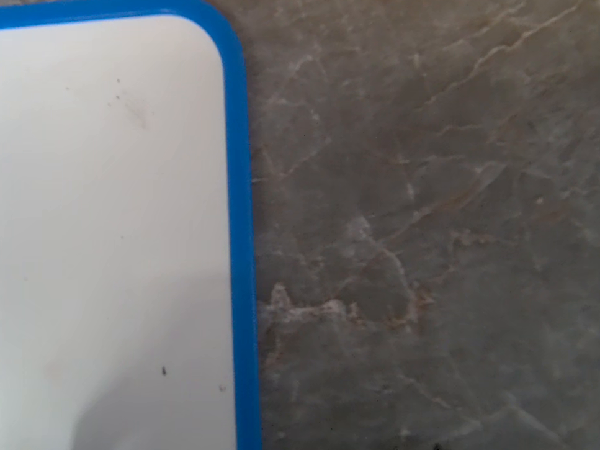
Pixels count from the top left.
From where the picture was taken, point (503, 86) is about 113 mm away.
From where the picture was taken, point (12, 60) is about 106 mm away.
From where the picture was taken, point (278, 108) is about 109 mm away.
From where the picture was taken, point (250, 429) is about 100 mm away.
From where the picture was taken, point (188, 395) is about 100 mm away.
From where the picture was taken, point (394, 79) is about 111 mm away.
